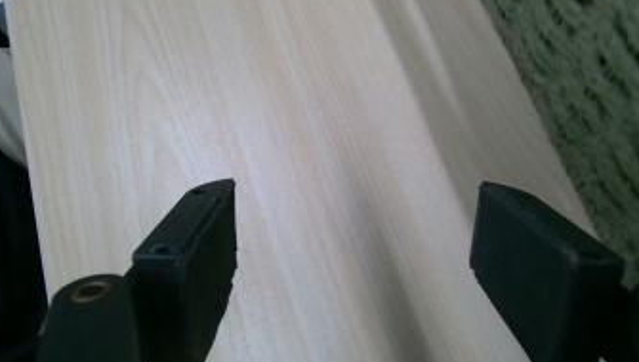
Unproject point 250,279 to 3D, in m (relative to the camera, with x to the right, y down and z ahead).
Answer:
(-0.029, 0.041, 0.174)

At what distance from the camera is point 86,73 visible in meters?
0.211

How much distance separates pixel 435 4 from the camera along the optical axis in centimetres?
19.1

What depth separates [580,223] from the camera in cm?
16.0

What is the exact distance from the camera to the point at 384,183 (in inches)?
6.91

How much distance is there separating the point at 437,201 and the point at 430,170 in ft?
0.043

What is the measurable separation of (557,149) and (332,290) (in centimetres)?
10.6

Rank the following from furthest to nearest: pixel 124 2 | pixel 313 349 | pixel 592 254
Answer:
pixel 124 2, pixel 313 349, pixel 592 254

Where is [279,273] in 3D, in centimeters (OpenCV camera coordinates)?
(-1.7, 3.9, 17.3)

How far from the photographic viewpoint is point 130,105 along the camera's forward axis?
0.203m

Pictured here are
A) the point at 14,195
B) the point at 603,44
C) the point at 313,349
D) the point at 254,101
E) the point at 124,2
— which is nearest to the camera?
the point at 603,44

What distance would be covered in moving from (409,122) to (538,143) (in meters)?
0.053

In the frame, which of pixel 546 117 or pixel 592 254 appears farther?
pixel 546 117

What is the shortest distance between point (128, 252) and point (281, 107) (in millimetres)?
95

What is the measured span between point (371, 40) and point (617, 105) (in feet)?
0.336

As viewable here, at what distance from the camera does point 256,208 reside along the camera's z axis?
18.1cm

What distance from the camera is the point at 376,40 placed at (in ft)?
0.627

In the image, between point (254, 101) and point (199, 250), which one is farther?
point (254, 101)

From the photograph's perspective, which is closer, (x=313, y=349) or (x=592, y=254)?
(x=592, y=254)

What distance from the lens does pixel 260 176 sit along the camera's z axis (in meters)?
0.184

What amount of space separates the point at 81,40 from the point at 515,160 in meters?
0.222

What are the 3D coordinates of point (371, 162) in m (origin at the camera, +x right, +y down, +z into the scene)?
(0.022, -0.008, 0.178)

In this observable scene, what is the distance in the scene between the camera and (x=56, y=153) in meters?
0.203
